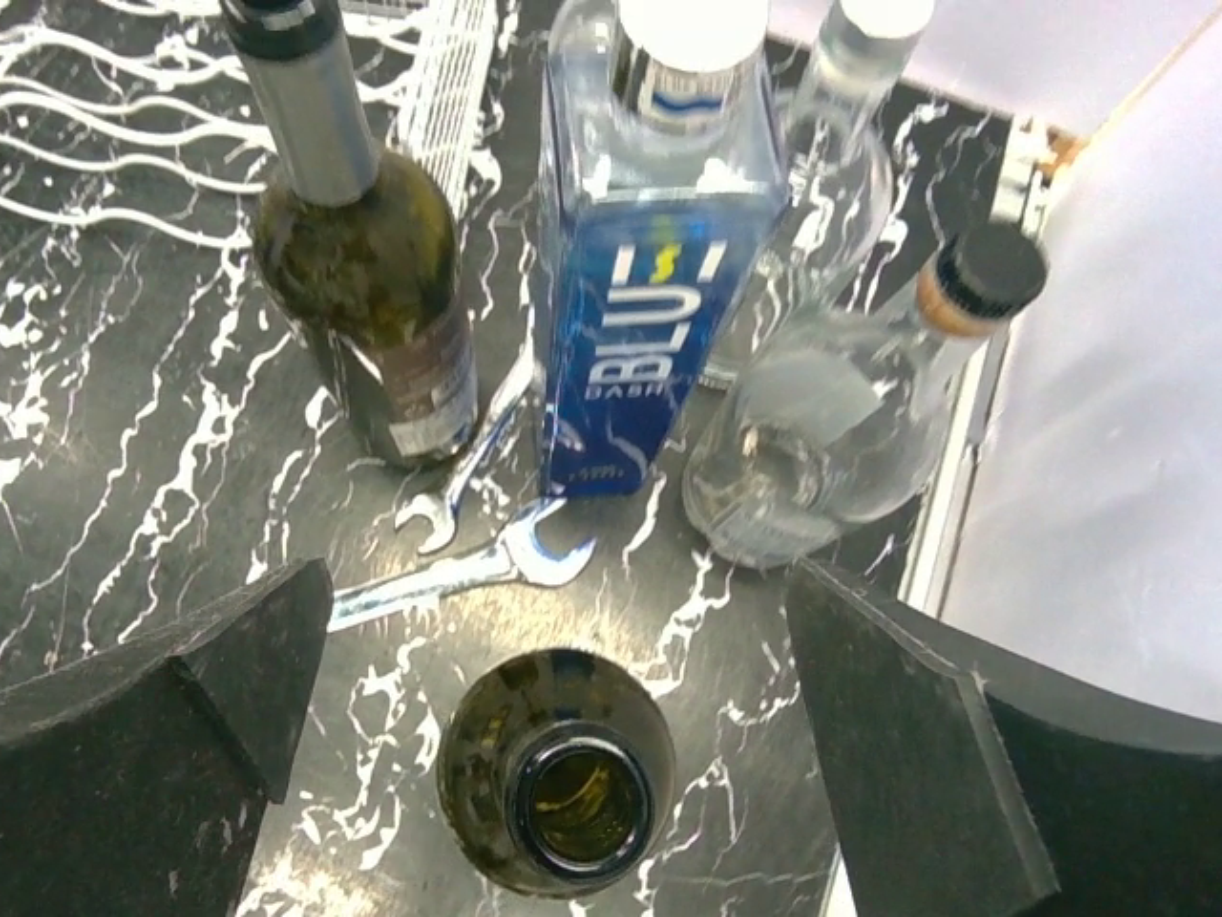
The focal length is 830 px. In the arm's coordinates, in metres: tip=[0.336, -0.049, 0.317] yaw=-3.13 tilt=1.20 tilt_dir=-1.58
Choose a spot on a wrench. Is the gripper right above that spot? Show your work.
Wrench: at (514, 558)
Going straight down, the gripper lands at: (522, 686)
Error right in the image: about -0.004 m
Error up in the image: about 0.066 m
Image right, in the arm's axes = (cos(yaw), sin(yaw)) = (cos(-3.13), sin(-3.13)) = (-1.000, -0.012)
Image up, in the arm's axes = (-sin(yaw), cos(yaw)) = (0.012, -1.000)
Move = error right * image right + error up * image up = -0.004 * (-1.000, -0.012) + 0.066 * (0.012, -1.000) = (0.005, -0.066) m
Goal = tip + move = (0.336, -0.049) + (0.005, -0.066) = (0.341, -0.115) m
Distance to move = sqrt(0.005^2 + (-0.066)^2) = 0.066 m
Lined up (within 0.02 m)? 0.066 >= 0.02, so no
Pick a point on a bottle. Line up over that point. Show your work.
Bottle: at (356, 220)
Going straight down, the gripper lands at: (522, 686)
Error right in the image: about -0.059 m
Error up in the image: about 0.133 m
Image right, in the arm's axes = (cos(yaw), sin(yaw)) = (cos(-3.13), sin(-3.13)) = (-1.000, -0.012)
Image up, in the arm's axes = (-sin(yaw), cos(yaw)) = (0.012, -1.000)
Move = error right * image right + error up * image up = -0.059 * (-1.000, -0.012) + 0.133 * (0.012, -1.000) = (0.061, -0.132) m
Goal = tip + move = (0.336, -0.049) + (0.061, -0.132) = (0.397, -0.181) m
Distance to move = sqrt(0.061^2 + (-0.132)^2) = 0.145 m
Lined up to begin with (within 0.02 m)? 0.145 >= 0.02, so no
